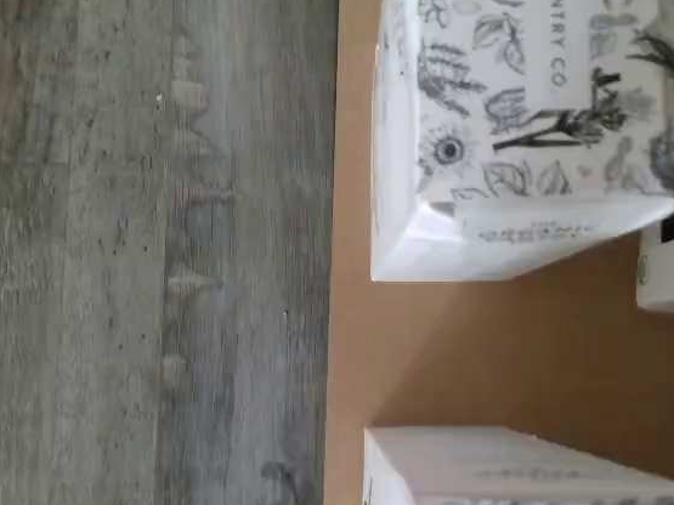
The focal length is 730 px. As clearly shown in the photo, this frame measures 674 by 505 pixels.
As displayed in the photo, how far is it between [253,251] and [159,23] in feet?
0.474

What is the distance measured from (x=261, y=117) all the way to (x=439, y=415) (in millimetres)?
201

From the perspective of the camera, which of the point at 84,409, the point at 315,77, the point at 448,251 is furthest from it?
the point at 315,77

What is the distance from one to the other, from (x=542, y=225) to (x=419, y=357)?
6.84 inches

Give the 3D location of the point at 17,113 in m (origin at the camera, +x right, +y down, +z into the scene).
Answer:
(-0.180, -0.078, 0.422)

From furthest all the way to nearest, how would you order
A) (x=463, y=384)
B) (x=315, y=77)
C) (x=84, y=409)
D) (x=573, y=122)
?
(x=315, y=77), (x=84, y=409), (x=463, y=384), (x=573, y=122)

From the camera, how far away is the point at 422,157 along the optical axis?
167 millimetres

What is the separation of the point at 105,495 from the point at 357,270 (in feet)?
0.617

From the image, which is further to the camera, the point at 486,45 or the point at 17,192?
the point at 17,192

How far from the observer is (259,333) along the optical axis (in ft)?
1.349

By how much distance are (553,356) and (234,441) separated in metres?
0.178

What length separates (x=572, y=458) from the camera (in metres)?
0.208

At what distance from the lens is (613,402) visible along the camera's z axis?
13.22 inches

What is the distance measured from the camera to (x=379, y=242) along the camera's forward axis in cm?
28.6

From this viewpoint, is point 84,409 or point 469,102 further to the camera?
point 84,409

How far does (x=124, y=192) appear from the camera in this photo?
1.372ft

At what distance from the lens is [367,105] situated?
355mm

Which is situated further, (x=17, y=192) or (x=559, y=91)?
(x=17, y=192)

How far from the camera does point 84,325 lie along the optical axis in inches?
16.06

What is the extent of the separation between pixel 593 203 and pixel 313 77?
292 mm

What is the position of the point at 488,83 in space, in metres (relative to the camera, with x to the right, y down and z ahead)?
(0.034, -0.038, 0.166)

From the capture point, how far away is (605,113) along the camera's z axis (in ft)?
0.531

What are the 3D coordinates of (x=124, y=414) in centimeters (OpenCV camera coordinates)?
(-11.6, 8.8, 40.3)
